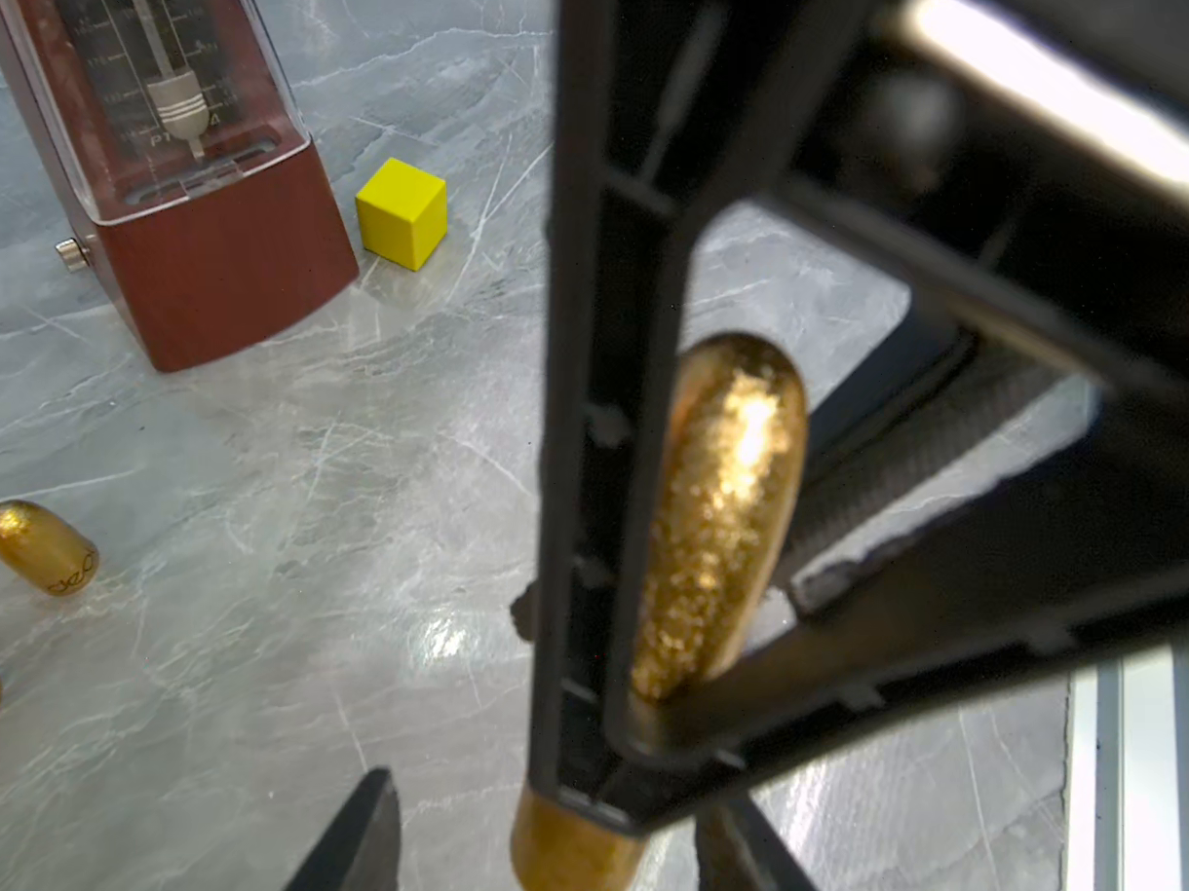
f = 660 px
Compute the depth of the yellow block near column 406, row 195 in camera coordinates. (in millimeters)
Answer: Depth: 288 millimeters.
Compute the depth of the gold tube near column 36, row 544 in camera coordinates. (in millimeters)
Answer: Depth: 200 millimeters.
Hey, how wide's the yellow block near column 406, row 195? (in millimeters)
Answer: The yellow block near column 406, row 195: about 40 millimeters.
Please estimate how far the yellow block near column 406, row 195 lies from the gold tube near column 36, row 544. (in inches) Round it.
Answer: Looks like 7 inches.
